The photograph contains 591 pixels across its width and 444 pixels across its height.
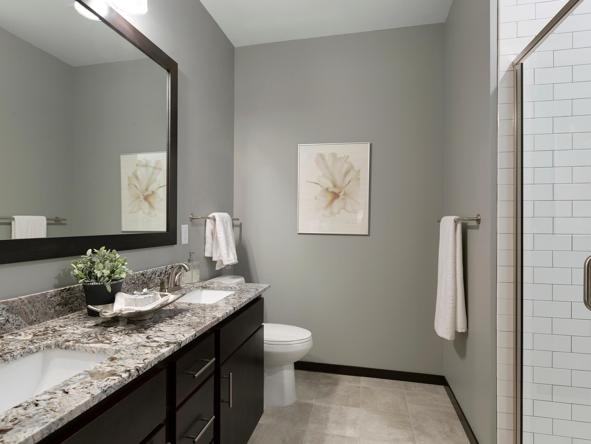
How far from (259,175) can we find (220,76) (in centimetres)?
79

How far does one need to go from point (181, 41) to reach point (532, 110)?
6.05 feet

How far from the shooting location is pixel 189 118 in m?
2.03

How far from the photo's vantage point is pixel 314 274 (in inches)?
104

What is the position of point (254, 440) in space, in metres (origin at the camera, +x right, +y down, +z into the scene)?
(-0.22, 1.16, 1.78)

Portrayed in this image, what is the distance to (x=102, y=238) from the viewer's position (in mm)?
1384

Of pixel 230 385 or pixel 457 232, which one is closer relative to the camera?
pixel 230 385

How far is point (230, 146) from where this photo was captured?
2.68 metres

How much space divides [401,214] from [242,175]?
1298 millimetres

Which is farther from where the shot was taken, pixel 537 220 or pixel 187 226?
pixel 187 226

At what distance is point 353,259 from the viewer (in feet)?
8.44

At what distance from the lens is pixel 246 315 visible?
5.19 feet

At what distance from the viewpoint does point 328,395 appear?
2281mm

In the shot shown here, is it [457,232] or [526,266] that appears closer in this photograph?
[526,266]

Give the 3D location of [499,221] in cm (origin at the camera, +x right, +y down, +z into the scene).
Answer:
(94, 0, 155)

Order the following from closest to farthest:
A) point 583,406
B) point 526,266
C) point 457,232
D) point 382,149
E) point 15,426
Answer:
point 15,426, point 583,406, point 526,266, point 457,232, point 382,149

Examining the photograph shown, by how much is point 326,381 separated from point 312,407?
385 millimetres

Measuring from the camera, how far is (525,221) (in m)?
1.48

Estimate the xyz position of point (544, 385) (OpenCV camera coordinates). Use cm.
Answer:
(103, 67, 139)

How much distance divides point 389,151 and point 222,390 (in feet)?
6.39

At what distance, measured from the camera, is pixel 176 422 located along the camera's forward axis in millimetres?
1006

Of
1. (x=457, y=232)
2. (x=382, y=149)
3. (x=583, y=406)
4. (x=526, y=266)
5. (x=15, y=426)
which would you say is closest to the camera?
(x=15, y=426)

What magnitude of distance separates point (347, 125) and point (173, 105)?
131cm
